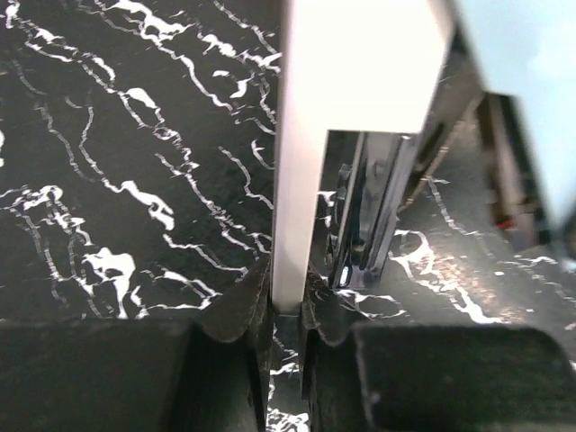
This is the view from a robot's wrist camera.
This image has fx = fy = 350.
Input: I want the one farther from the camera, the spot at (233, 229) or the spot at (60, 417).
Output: The spot at (233, 229).
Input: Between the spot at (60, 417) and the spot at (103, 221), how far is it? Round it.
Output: Approximately 26 cm.
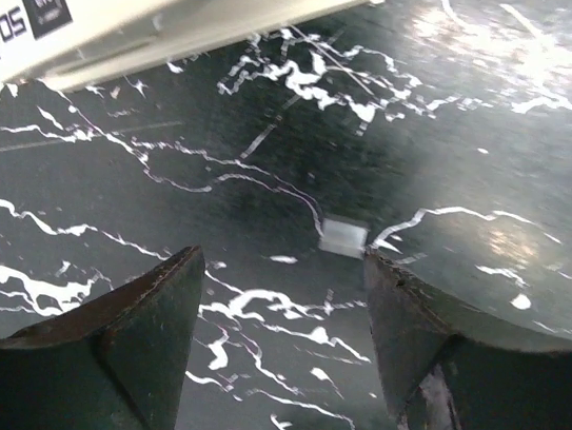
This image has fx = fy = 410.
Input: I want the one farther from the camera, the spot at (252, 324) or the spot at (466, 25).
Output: The spot at (252, 324).
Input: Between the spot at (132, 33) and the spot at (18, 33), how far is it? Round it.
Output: Approximately 3 cm.
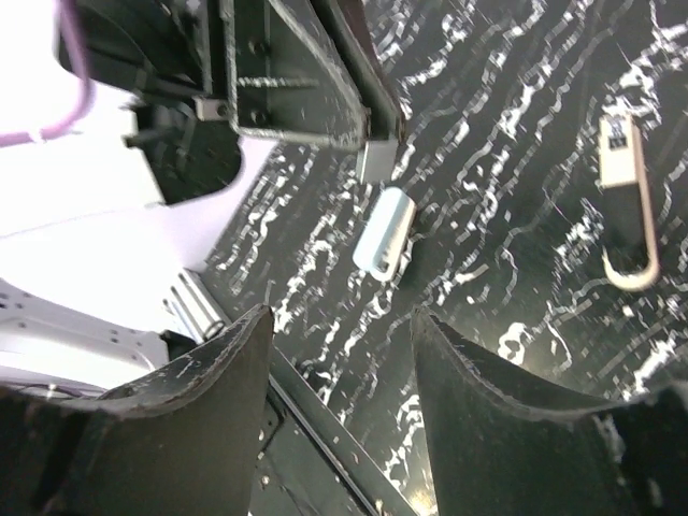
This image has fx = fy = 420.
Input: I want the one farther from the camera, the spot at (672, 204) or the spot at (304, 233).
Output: The spot at (304, 233).
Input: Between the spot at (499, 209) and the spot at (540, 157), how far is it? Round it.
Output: Approximately 7 cm.
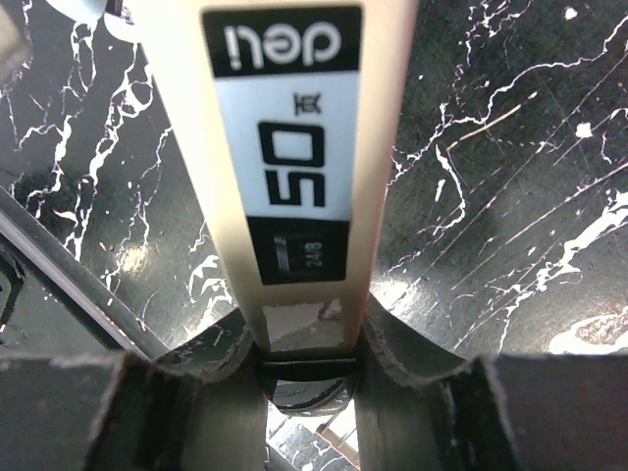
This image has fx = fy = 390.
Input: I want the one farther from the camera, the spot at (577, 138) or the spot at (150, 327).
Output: The spot at (150, 327).
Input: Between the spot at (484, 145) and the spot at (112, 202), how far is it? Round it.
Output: Approximately 24 cm.
